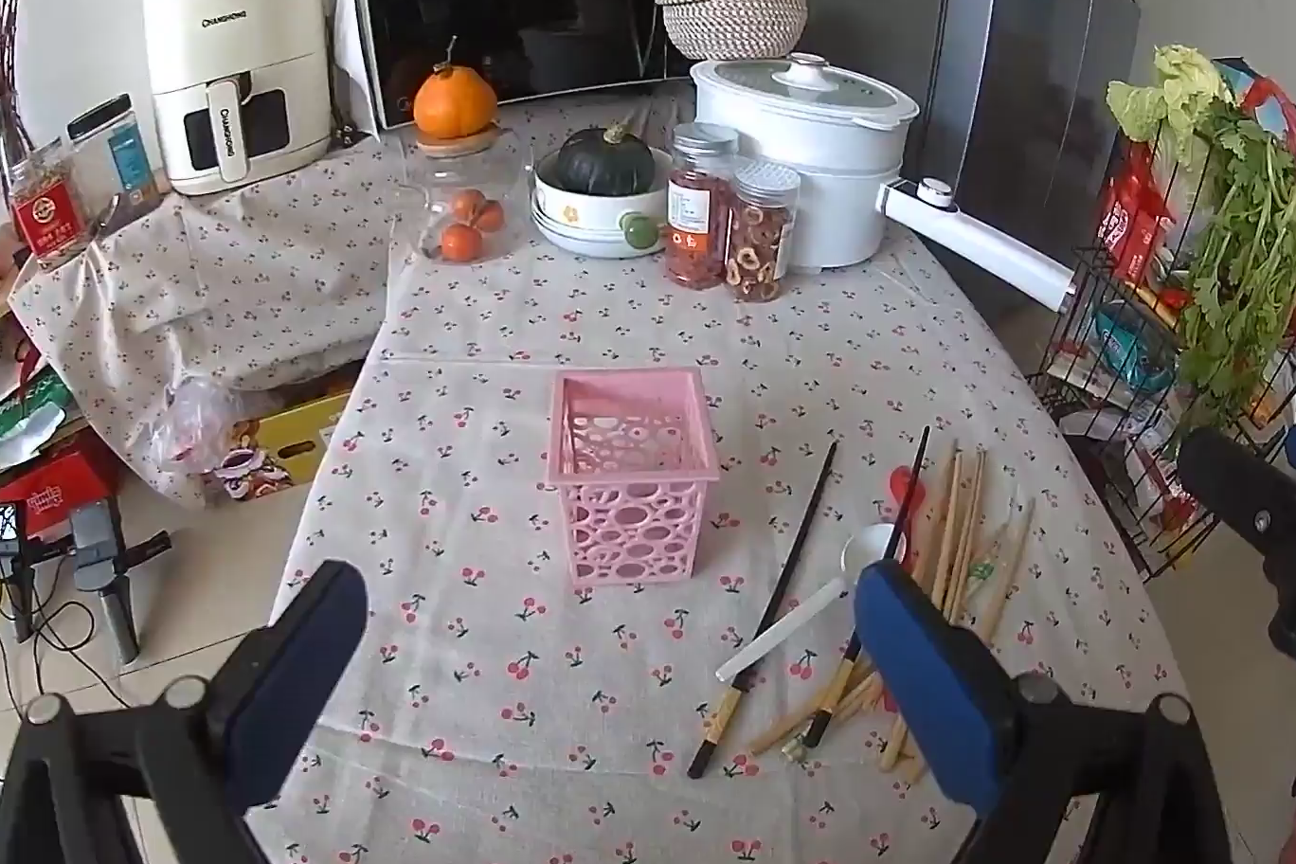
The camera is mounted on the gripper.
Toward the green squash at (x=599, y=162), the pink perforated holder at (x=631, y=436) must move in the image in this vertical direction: up.
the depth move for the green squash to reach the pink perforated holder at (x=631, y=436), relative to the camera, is closer
